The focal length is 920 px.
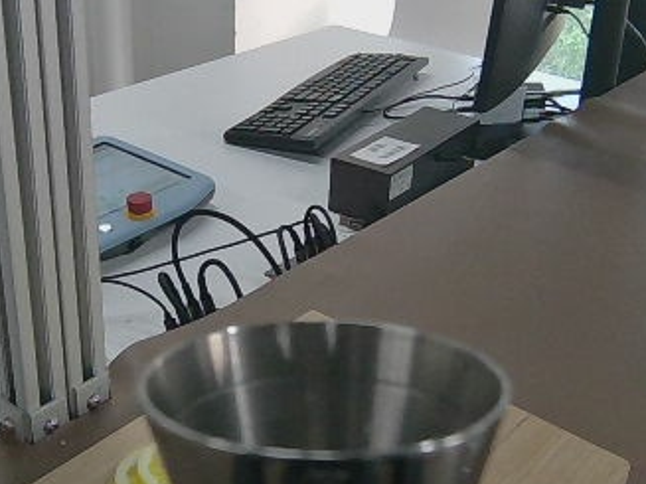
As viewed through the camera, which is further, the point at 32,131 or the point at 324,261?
the point at 324,261

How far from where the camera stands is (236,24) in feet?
8.148

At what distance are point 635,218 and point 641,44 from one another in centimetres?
54.5

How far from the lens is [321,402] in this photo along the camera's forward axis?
250 millimetres

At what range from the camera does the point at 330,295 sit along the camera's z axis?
2.403 ft

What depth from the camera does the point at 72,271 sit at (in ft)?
1.748

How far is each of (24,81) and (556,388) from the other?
40.2 centimetres

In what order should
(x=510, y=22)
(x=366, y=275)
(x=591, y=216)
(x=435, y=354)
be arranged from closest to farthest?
(x=435, y=354) → (x=366, y=275) → (x=591, y=216) → (x=510, y=22)

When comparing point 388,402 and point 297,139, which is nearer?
point 388,402

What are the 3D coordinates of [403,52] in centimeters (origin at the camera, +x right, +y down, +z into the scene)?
(14.8, -35.0, 170.1)

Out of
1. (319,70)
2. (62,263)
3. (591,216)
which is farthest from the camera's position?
(319,70)

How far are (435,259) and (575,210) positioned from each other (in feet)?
0.592

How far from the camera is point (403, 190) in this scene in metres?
1.078

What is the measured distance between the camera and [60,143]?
1.623 feet

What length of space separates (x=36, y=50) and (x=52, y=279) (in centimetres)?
13.5

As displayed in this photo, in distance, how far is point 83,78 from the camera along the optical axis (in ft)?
1.610

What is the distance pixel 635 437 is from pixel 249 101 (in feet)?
3.122

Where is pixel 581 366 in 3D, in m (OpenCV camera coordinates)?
(0.181, 0.087, 0.667)

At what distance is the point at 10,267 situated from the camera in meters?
0.497

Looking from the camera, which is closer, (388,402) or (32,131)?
(388,402)

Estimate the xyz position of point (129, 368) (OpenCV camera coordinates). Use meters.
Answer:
(-0.132, 0.086, 0.622)

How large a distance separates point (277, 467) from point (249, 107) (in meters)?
1.247

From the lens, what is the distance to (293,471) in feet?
0.618
